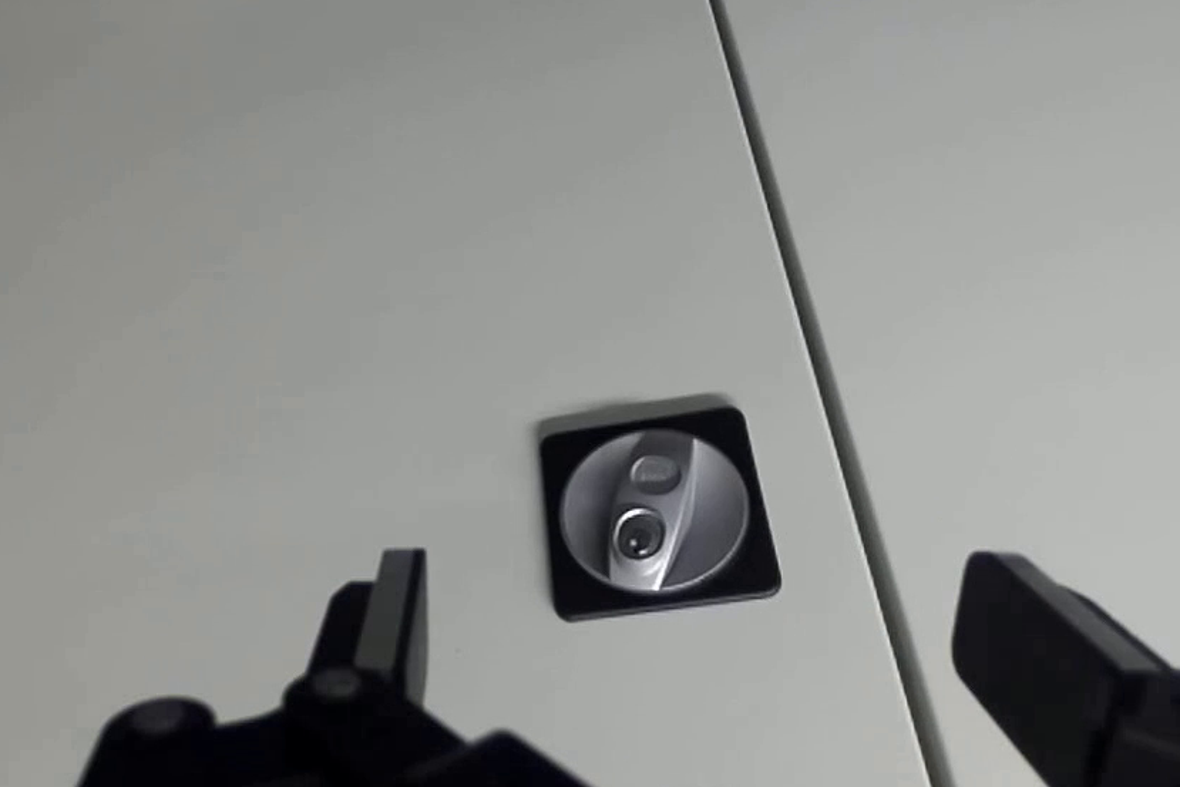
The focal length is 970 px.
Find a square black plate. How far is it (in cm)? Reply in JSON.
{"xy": [588, 598], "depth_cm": 37.8}
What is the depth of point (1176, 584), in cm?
34.2
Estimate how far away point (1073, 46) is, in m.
0.48
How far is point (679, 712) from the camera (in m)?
0.35
